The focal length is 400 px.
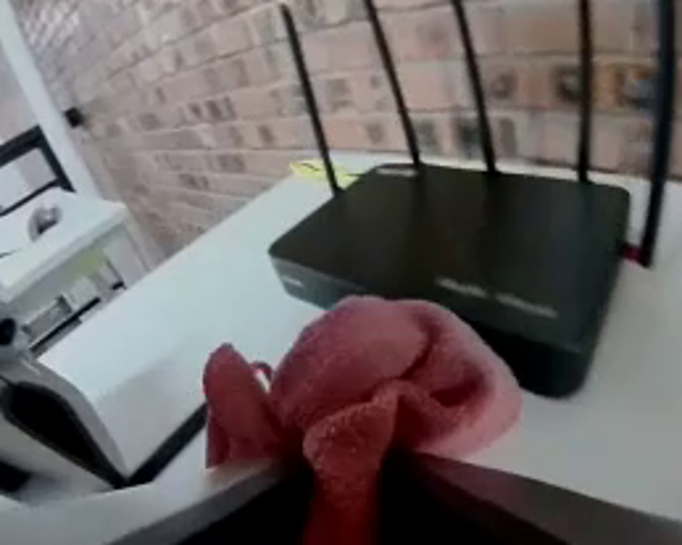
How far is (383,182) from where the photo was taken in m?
0.369

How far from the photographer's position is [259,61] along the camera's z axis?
604 millimetres

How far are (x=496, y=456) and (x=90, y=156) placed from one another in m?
2.018

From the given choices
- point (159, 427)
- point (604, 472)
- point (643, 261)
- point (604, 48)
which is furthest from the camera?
point (604, 48)

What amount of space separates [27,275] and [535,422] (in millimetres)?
789

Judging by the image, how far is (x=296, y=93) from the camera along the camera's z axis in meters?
0.596

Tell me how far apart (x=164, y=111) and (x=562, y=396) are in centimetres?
103.1

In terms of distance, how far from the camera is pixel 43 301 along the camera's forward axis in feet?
2.116

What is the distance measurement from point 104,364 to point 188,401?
0.407 feet

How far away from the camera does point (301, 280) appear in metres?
0.306

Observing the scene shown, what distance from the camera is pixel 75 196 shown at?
955 mm

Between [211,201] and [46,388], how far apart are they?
88.1cm

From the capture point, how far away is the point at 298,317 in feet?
1.048

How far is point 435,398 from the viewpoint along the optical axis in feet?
0.342

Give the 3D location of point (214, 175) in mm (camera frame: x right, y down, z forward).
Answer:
(-311, -238, 935)

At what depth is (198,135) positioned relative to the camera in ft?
2.866

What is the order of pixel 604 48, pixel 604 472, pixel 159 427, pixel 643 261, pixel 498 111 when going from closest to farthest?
pixel 604 472 → pixel 643 261 → pixel 159 427 → pixel 604 48 → pixel 498 111

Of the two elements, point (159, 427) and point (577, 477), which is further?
point (159, 427)

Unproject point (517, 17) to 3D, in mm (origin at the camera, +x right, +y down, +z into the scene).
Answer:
(176, -255, 333)

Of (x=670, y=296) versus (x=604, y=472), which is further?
(x=670, y=296)

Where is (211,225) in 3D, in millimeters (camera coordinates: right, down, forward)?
(-377, -137, 1126)

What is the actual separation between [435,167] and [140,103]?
37.71 inches

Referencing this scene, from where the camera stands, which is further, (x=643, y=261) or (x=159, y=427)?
(x=159, y=427)
